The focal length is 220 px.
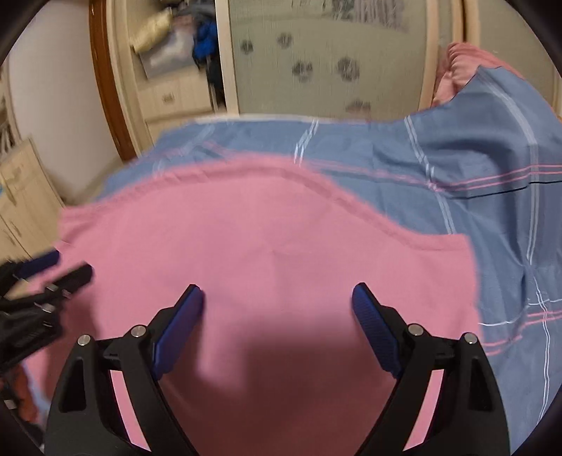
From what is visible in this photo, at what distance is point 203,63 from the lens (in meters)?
0.69

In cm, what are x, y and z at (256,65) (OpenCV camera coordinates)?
(-8.0, -61.7, 64.7)

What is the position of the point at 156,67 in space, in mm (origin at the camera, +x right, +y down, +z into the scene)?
(-600, -798, 719)

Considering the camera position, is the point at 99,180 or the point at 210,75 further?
the point at 99,180

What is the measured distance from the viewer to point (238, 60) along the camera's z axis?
2.079ft

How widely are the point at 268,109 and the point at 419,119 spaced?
56.6 centimetres

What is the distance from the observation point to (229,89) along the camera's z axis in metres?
0.72

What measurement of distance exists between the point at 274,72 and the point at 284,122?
274mm

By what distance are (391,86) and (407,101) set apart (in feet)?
0.29

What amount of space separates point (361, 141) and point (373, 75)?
37.7cm

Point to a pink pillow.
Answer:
[467, 60]

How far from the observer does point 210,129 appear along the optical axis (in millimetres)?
589

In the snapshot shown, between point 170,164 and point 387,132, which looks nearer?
point 170,164

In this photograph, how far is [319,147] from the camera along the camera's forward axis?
0.48 meters

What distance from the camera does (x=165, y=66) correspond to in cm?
71.5

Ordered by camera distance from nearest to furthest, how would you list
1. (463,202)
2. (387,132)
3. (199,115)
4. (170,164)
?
(463,202)
(170,164)
(387,132)
(199,115)

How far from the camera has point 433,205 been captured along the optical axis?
33.2 centimetres

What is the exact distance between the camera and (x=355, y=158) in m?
0.45
